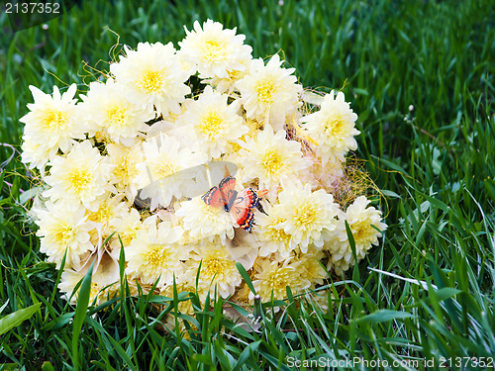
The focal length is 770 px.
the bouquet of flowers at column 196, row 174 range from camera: 64.7 cm.
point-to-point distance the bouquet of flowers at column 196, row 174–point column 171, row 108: 6.0 cm.
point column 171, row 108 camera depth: 65.3 cm.
